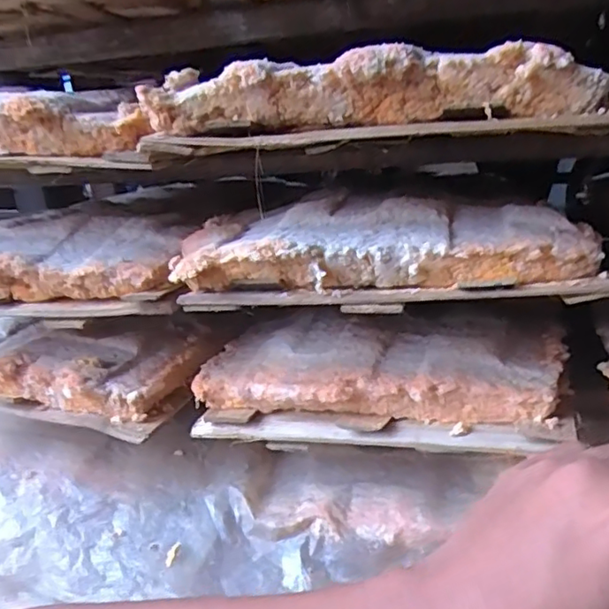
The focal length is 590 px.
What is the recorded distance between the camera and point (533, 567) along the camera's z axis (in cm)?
18.1

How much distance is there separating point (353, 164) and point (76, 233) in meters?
0.196

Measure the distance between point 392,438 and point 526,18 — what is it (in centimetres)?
27.0

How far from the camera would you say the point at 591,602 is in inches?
6.68

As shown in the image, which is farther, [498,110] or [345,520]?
[345,520]

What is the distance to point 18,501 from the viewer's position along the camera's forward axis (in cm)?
42.2

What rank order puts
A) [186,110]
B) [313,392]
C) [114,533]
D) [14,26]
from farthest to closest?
[14,26] → [114,533] → [313,392] → [186,110]

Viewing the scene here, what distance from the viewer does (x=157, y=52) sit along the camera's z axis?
407mm

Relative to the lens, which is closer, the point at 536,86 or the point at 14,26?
the point at 536,86

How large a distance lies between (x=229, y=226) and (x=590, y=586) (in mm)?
271

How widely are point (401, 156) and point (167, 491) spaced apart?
0.280 meters

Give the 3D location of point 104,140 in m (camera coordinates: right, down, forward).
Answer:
(-0.114, -0.094, 0.340)

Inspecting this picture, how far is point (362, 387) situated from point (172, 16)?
0.885 ft

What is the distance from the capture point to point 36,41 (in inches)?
17.27

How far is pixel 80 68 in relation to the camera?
17.47 inches

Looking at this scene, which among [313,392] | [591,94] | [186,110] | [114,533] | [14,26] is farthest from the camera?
[14,26]

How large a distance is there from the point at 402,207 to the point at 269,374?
0.131 metres

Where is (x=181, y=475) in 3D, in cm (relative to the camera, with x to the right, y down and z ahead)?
(-9.0, 12.5, 43.3)

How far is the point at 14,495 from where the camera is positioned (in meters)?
0.426

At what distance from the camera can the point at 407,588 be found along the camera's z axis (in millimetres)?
203

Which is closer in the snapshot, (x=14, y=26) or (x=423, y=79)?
(x=423, y=79)

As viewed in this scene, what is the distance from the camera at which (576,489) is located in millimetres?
186

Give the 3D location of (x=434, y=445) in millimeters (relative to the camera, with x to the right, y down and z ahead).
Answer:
(72, 78, 325)
